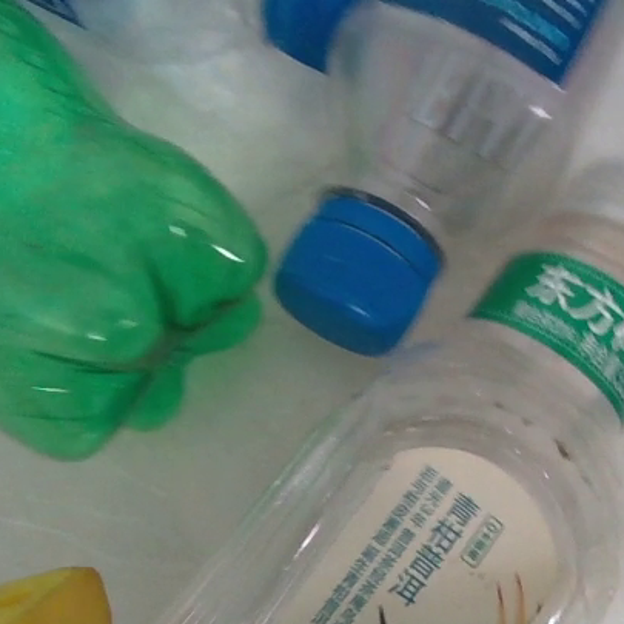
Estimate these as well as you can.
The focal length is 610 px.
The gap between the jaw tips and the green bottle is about 7.3 cm.
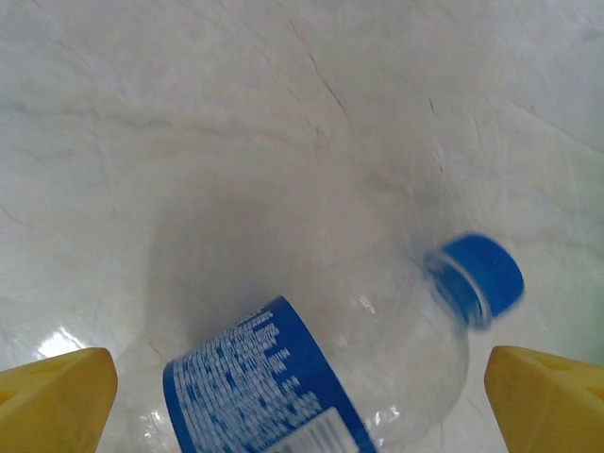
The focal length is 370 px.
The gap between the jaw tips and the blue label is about 1.1 cm.
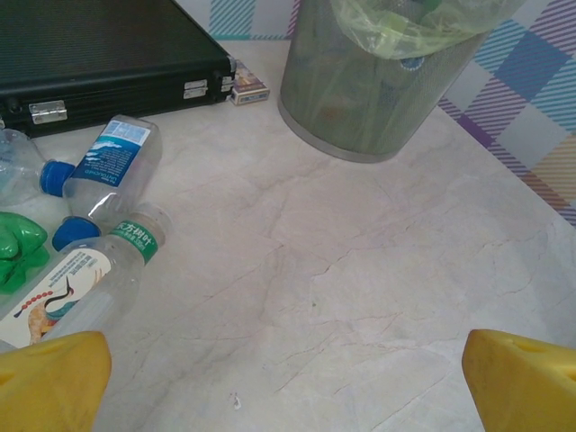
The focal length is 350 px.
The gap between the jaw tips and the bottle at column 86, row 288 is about 19.9 cm.
